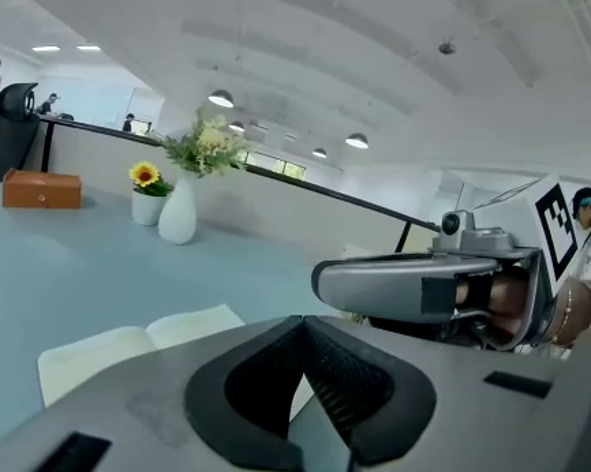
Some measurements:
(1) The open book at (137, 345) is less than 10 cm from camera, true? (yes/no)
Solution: No
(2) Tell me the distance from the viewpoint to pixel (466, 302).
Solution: Looks like 9.7 cm.
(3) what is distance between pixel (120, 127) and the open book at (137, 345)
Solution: My estimate is 623.6 cm.
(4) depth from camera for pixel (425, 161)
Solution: 387.5 cm from the camera.
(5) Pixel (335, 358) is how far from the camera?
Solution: The depth is 8.1 cm.
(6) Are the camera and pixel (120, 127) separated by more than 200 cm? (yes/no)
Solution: Yes
